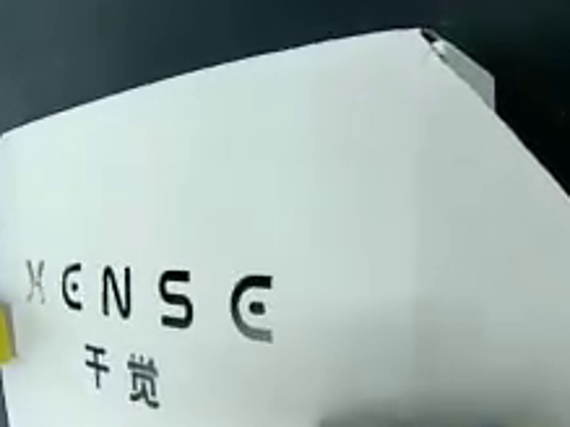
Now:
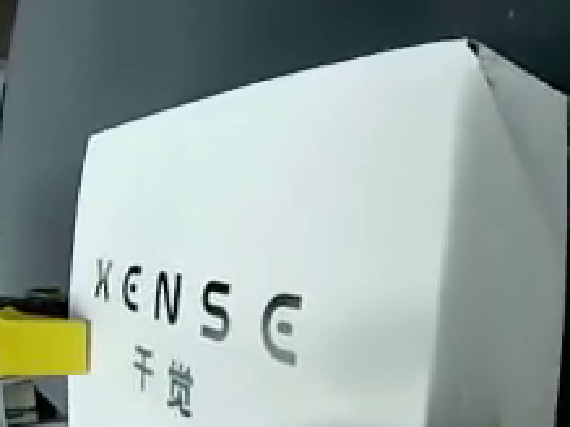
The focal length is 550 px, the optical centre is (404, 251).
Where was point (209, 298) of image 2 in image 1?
[166, 287]
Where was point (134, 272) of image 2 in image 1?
[73, 270]
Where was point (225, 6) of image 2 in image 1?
out of view
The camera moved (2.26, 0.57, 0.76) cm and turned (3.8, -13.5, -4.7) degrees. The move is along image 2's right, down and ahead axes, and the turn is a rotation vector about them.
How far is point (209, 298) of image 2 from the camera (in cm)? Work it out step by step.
Same point in image 1: (166, 287)
Lens distortion: too large to triangulate
Depth by eye ≈ 13.9 cm
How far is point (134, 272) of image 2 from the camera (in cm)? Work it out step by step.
Same point in image 1: (73, 270)
Lens distortion: too large to triangulate
Depth by eye ≈ 17.3 cm
